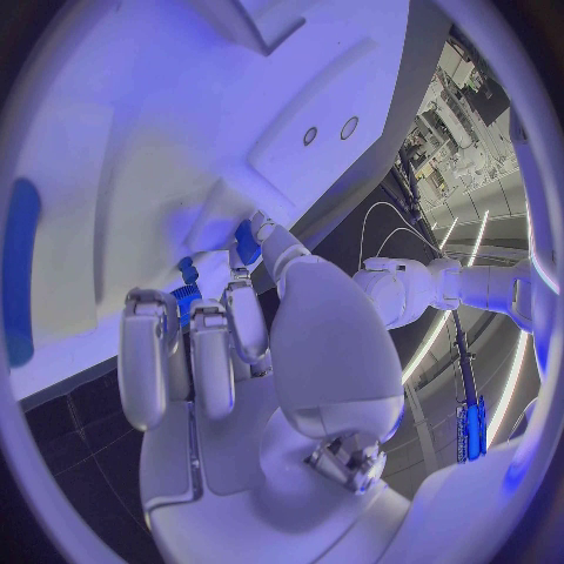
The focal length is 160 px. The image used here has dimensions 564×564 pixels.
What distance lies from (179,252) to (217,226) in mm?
36

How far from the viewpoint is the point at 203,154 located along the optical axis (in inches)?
2.60

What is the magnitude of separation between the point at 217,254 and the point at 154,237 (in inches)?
3.07

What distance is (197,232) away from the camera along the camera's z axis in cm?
10.1

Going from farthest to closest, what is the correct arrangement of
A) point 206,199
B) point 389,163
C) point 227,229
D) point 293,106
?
point 389,163, point 227,229, point 206,199, point 293,106

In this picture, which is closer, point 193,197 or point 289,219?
point 193,197

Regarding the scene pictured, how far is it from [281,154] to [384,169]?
0.477 meters

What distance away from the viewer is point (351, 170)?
215 mm

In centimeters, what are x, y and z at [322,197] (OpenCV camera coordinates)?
(7.1, -10.5, 22.9)

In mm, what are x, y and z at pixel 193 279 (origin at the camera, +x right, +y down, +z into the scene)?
(-71, -1, 123)

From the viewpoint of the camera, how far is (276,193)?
0.451ft

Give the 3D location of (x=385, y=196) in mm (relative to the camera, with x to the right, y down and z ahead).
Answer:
(446, -278, 523)

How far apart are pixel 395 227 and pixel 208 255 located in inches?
26.98

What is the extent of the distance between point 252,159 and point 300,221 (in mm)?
174

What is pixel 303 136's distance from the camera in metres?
0.090

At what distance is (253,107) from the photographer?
0.061 metres

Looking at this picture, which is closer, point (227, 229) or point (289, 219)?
point (227, 229)

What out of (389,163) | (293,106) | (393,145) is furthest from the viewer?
(389,163)

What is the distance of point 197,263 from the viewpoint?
141 mm

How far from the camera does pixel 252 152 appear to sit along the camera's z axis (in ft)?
0.277

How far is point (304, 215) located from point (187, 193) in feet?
0.641

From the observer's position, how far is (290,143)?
0.090 metres

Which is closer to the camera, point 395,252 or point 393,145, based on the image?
point 393,145
